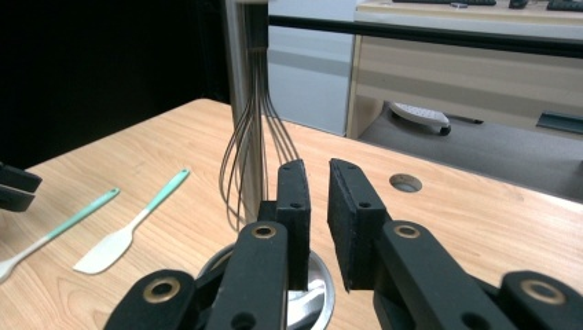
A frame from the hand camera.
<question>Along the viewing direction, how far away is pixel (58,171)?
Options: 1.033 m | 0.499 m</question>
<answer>0.499 m</answer>
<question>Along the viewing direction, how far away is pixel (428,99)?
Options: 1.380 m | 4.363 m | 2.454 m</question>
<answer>1.380 m</answer>
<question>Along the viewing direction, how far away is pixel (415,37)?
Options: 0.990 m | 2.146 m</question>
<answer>0.990 m</answer>
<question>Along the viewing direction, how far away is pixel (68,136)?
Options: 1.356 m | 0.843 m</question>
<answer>1.356 m</answer>
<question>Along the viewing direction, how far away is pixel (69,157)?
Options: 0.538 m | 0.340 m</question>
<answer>0.538 m</answer>
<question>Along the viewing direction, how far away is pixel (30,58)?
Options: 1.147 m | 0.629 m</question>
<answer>1.147 m</answer>
